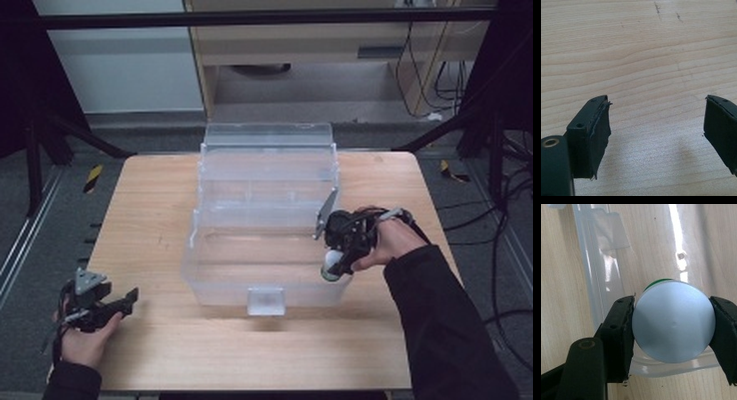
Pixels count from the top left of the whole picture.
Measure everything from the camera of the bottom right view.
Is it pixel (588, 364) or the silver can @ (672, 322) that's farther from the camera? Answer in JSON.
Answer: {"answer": "silver can @ (672, 322)"}
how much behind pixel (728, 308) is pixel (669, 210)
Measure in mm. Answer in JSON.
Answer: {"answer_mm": 114}
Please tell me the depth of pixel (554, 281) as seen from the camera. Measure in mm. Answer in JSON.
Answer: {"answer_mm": 213}
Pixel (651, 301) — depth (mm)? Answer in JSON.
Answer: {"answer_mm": 90}
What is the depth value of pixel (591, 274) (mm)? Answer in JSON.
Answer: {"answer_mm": 210}
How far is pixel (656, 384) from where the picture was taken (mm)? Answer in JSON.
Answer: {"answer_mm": 217}
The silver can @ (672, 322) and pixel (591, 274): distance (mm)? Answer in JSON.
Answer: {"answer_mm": 143}
